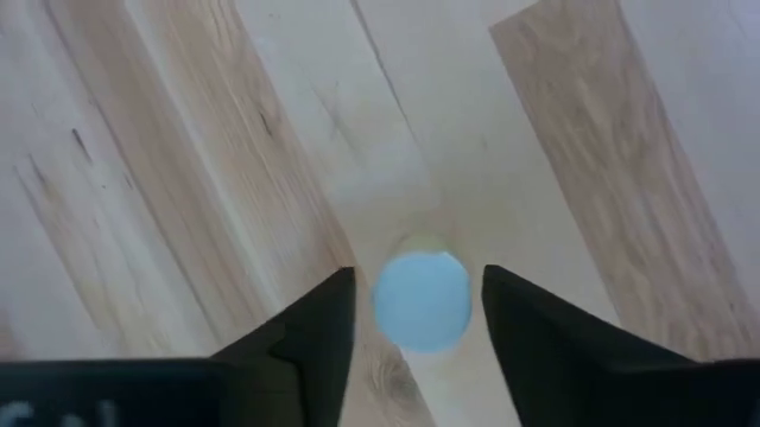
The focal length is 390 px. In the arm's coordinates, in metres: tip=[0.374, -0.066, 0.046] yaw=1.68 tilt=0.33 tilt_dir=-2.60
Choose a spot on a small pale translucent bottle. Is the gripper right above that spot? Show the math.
Small pale translucent bottle: at (420, 291)
Where the gripper would land: (418, 284)
Offset right in the image ~ 0.001 m
Offset up in the image ~ 0.001 m
Image right, in the arm's axes = (cos(yaw), sin(yaw)) = (cos(1.68), sin(1.68)) = (-0.109, 0.994)
Image up, in the arm's axes = (-sin(yaw), cos(yaw)) = (-0.994, -0.109)
Move = offset right * image right + offset up * image up = 0.001 * (-0.109, 0.994) + 0.001 * (-0.994, -0.109) = (-0.001, 0.001) m
New position = tip + move = (0.374, -0.066) + (-0.001, 0.001) = (0.373, -0.065) m
Length of the move = sqrt((-0.001)**2 + 0.001**2) = 0.001 m
Lined up (within 0.02 m)? 0.001 < 0.02, so yes
